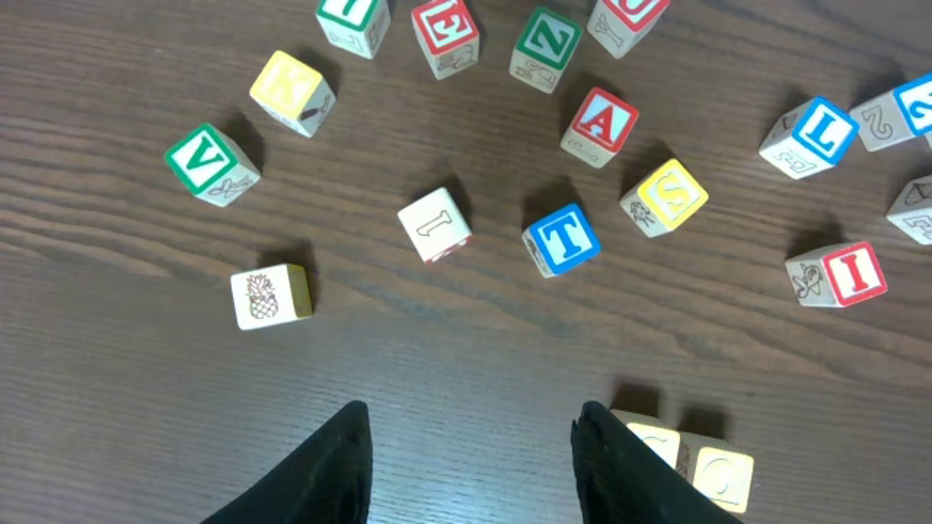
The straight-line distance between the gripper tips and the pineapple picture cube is 7.2 in.
